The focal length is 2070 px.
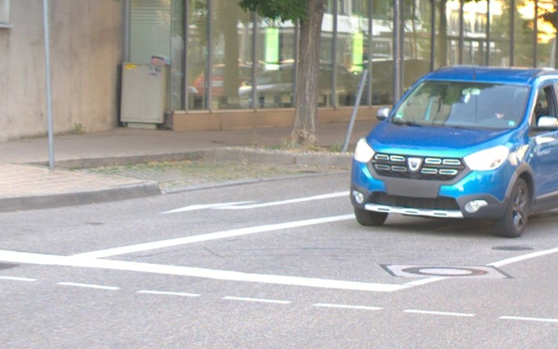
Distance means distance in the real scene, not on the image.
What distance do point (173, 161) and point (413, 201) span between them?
9.12 meters

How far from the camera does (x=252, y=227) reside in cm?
2156

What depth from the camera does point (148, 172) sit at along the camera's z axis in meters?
28.1

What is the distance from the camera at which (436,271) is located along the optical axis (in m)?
18.0

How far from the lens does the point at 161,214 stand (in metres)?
22.9

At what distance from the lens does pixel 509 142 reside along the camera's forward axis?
20803mm

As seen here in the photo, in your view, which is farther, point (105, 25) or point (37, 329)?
point (105, 25)

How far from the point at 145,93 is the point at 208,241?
15.9 m

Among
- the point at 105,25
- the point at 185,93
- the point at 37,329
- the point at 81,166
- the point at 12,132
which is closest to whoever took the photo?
the point at 37,329

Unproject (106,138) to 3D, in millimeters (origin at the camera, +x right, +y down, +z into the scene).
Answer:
(-2695, -550, 32357)

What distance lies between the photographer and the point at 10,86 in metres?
29.2

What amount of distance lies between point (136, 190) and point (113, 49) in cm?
992

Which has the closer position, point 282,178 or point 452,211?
point 452,211

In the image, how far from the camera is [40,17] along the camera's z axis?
1182 inches

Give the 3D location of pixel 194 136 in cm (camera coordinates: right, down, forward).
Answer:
(-144, -65, 3534)

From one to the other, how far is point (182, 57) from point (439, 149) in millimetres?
16067

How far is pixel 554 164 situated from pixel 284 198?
554cm

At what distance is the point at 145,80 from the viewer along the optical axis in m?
35.6

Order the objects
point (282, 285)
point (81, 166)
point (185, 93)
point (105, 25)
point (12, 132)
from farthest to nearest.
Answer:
1. point (185, 93)
2. point (105, 25)
3. point (12, 132)
4. point (81, 166)
5. point (282, 285)

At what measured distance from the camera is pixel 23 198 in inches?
884

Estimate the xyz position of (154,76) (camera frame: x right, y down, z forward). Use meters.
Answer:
(-2.14, -1.67, 35.55)

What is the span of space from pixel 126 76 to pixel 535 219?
15.2m

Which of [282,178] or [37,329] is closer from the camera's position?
[37,329]
